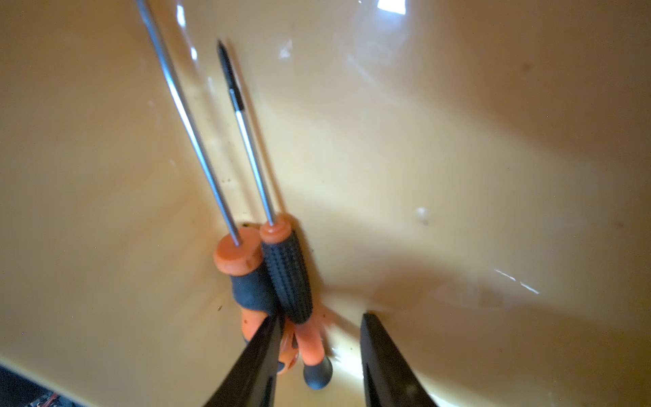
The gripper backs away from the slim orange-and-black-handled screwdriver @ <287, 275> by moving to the right.
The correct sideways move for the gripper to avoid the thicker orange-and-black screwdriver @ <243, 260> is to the right.
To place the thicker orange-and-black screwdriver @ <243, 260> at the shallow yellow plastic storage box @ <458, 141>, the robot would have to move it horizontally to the right in the image.
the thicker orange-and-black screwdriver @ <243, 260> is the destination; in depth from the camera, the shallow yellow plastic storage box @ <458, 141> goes farther
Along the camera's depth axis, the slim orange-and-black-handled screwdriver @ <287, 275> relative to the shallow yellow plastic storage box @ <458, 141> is farther.
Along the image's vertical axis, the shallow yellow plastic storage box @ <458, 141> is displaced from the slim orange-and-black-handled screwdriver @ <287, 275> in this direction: up.
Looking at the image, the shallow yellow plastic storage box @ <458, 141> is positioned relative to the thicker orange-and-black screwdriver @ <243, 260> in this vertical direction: up.
